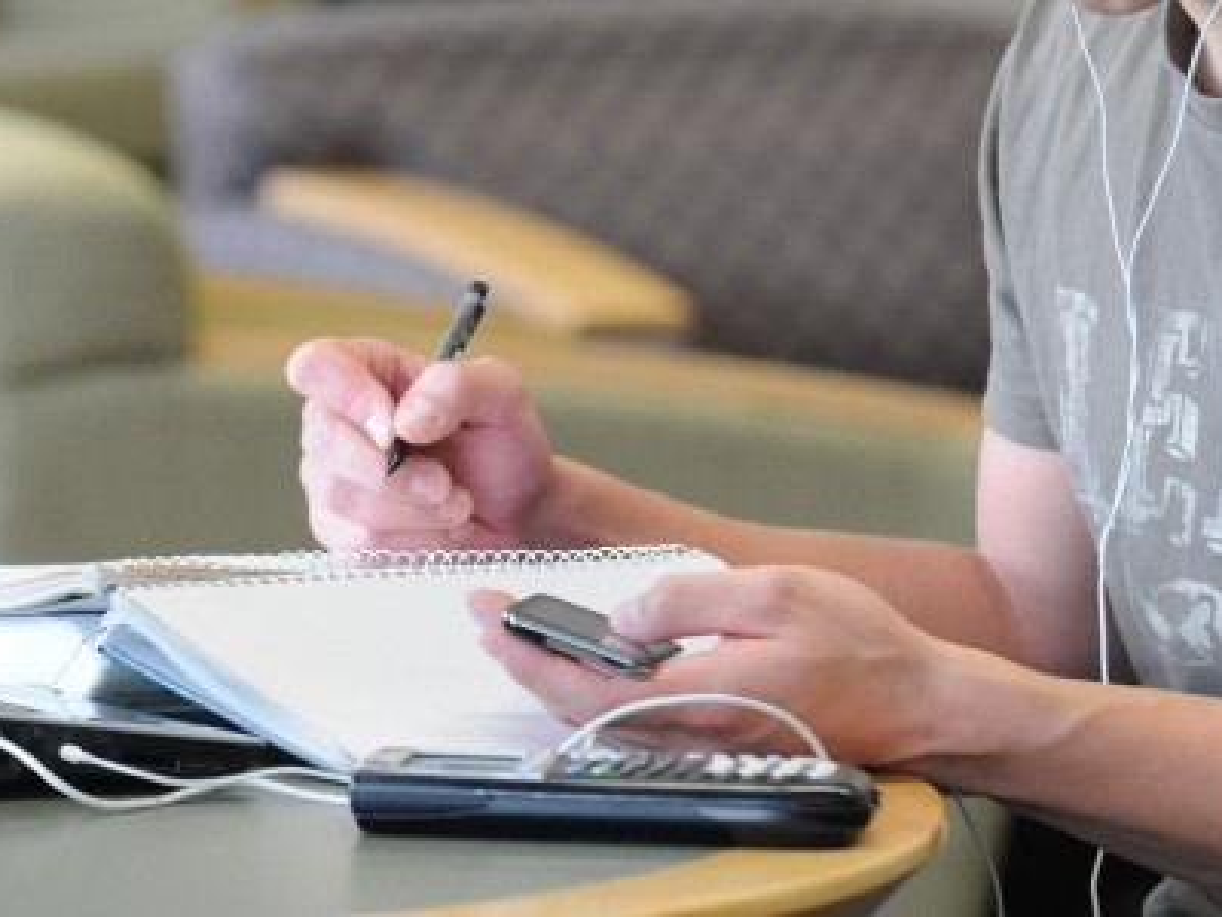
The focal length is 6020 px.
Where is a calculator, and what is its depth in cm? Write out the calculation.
Pixel: (618, 799)
Edge pixels: (349, 793), (875, 805)
Size in the image = √((875 − 349)² + (805 − 793)²) = 526 px
Actual size ≈ 18.1 cm
Distance from the camera = focal length × actual size / size in the image = 6020 × 18.1 / 526 = 207.2 cm
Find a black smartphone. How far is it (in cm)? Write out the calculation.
Pixel: (585, 637)
Edge pixels: (508, 609), (661, 661)
Size in the image = √((661 − 508)² + (661 − 609)²) = 162 px
Actual size ≈ 5.7 cm
Distance from the camera = focal length × actual size / size in the image = 6020 × 5.7 / 162 = 211.8 cm
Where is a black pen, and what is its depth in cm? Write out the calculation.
Pixel: (447, 353)
Edge pixels: (386, 475), (481, 282)
Size in the image = √((481 − 386)² + (475 − 282)²) = 215 px
Actual size ≈ 8.7 cm
Distance from the camera = focal length × actual size / size in the image = 6020 × 8.7 / 215 = 243.6 cm
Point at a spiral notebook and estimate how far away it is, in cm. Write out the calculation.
Pixel: (371, 649)
Edge pixels: (102, 649), (719, 563)
Size in the image = √((719 − 102)² + (649 − 563)²) = 623 px
Actual size ≈ 23.0 cm
Distance from the camera = focal length × actual size / size in the image = 6020 × 23.0 / 623 = 222.2 cm
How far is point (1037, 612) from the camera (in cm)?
264.5
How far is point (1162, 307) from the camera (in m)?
2.421
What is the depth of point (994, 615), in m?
2.628
